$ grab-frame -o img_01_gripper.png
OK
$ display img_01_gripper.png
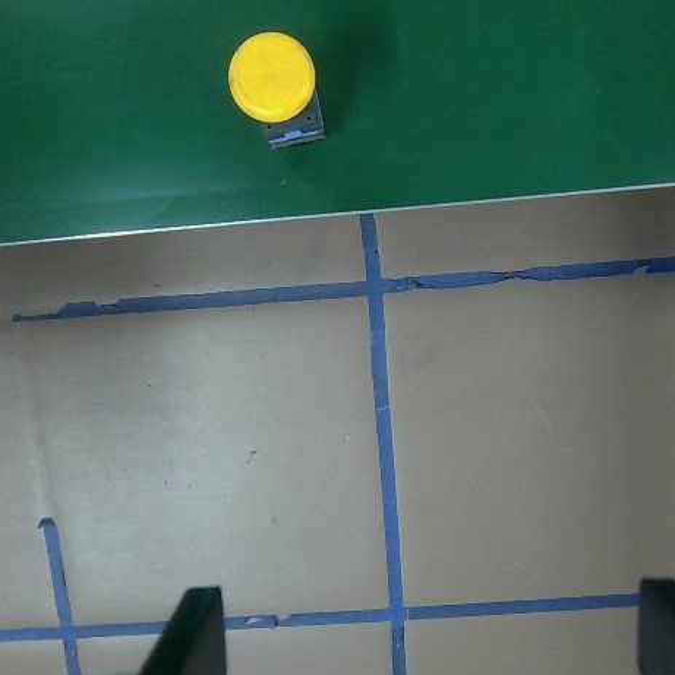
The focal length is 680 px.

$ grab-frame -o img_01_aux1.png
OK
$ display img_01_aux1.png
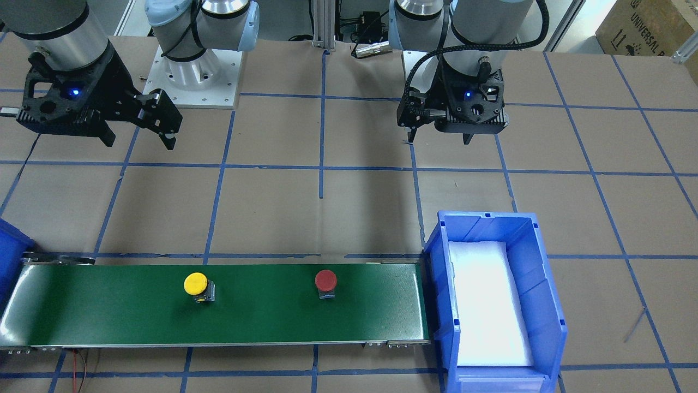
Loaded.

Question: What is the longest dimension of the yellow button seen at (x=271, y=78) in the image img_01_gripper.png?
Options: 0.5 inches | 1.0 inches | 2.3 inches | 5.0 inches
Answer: 2.3 inches

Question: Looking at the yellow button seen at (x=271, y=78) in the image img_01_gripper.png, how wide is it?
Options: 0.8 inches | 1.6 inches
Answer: 1.6 inches

